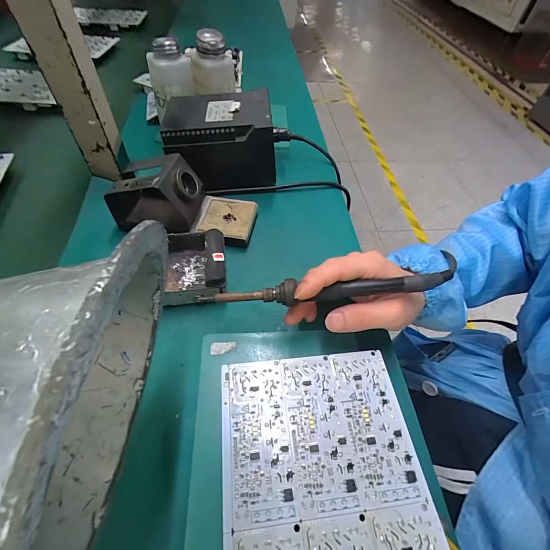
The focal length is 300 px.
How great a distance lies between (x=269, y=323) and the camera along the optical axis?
29.8cm

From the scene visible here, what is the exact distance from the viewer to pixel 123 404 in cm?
20.6

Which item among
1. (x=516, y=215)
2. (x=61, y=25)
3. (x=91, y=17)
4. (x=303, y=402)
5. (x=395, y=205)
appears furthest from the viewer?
(x=395, y=205)

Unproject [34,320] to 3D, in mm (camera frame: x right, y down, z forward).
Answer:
(-76, 15, 94)

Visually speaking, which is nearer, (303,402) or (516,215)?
(303,402)

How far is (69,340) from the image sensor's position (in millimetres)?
73

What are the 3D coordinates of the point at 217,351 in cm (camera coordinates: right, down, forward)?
(-5.3, 7.0, 27.2)

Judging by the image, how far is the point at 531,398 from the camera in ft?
0.882

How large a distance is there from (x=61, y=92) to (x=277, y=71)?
0.534m

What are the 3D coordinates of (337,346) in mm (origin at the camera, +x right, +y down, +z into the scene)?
(59, 68, 282)

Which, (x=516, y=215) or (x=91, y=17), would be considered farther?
(x=91, y=17)

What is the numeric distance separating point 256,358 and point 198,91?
1.353 feet

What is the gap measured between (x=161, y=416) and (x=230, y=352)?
0.075 m

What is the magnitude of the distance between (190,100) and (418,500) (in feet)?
1.634

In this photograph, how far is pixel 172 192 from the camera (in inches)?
12.74

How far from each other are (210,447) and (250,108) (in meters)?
0.403

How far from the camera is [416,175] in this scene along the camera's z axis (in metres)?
1.706

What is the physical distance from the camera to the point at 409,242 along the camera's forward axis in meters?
1.442

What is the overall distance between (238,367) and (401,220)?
1423mm

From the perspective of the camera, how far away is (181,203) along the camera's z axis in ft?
1.094

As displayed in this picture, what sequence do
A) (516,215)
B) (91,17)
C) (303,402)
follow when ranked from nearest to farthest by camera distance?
(303,402)
(516,215)
(91,17)

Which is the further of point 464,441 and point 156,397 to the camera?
point 464,441

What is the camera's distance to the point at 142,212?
38.5cm
